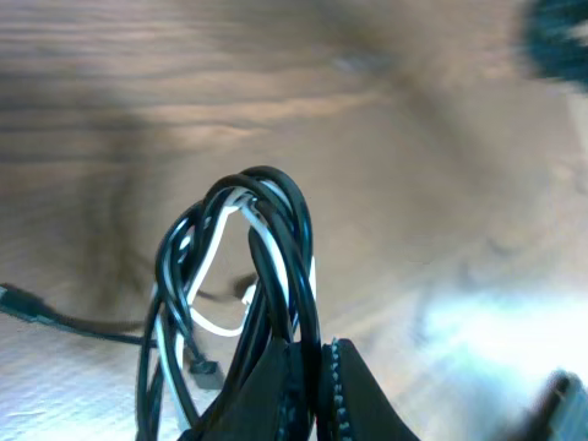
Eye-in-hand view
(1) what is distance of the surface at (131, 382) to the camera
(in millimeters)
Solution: Roughly 222 mm from the viewpoint.
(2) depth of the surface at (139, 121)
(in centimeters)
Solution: It's 25.2 cm away.
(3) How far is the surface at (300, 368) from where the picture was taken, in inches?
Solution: It's 3.3 in away.
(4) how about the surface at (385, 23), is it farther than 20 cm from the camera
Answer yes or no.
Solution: Yes.
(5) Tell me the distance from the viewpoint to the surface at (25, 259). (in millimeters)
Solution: I'd say 206 mm.
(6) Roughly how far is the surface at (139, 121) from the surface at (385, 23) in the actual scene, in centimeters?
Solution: About 29.5 cm.
